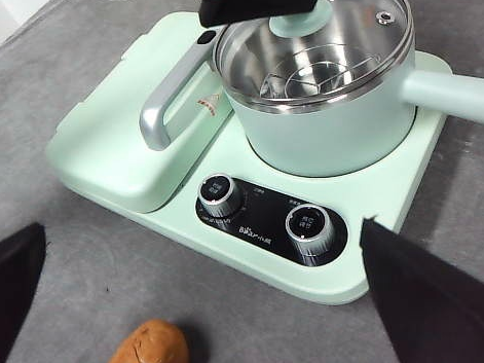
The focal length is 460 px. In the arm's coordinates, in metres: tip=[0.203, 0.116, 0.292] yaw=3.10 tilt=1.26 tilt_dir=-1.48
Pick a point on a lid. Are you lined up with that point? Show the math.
Lid: pixel (266, 75)
Spot straight below the gripper: below the image
Error right in the image ≈ 0.003 m
Error up in the image ≈ 0.266 m
Image right, in the arm's axes = (cos(yaw), sin(yaw)) = (cos(3.10), sin(3.10)) = (-0.999, 0.042)
Image up, in the arm's axes = (-sin(yaw), cos(yaw)) = (-0.042, -0.999)
Move = error right · image right + error up · image up = 0.003 · (-0.999, 0.042) + 0.266 · (-0.042, -0.999) = (-0.014, -0.266) m
Goal = tip + move = (0.203, 0.116) + (-0.014, -0.266) = (0.189, -0.150) m
Distance to move = √((-0.014)² + (-0.266)²) = 0.266 m
Lined up (within 0.02 m)? 0.266 ≥ 0.02, so no
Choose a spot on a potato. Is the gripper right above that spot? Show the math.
Potato: pixel (156, 348)
Spot straight below the gripper: below the image
Error right in the image ≈ -0.128 m
Error up in the image ≈ 0.082 m
Image right, in the arm's axes = (cos(yaw), sin(yaw)) = (cos(3.10), sin(3.10)) = (-0.999, 0.042)
Image up, in the arm's axes = (-sin(yaw), cos(yaw)) = (-0.042, -0.999)
Move = error right · image right + error up · image up = -0.128 · (-0.999, 0.042) + 0.082 · (-0.042, -0.999) = (0.124, -0.087) m
Goal = tip + move = (0.203, 0.116) + (0.124, -0.087) = (0.327, 0.029) m
Distance to move = √(0.124² + (-0.087)²) = 0.151 m
Lined up (within 0.02 m)? 0.151 ≥ 0.02, so no
